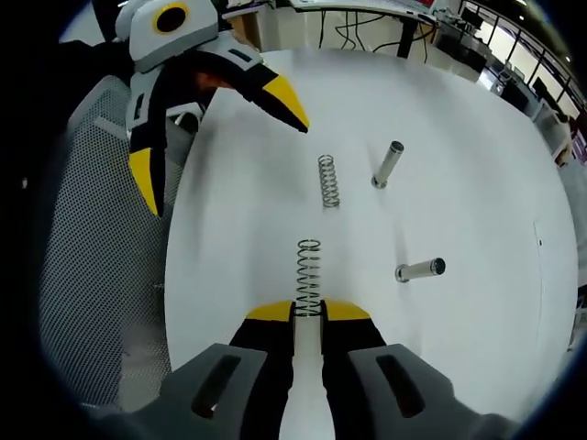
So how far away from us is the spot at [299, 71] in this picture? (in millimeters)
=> Estimated at 279mm.
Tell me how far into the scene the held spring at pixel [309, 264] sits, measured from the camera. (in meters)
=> Maybe 0.163m.
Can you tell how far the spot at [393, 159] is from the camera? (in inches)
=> Around 5.7in.
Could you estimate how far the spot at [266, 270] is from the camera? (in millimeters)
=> Roughly 163mm.
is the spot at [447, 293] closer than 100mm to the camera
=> No.
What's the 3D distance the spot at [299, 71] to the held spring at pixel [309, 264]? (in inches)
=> 12.7in
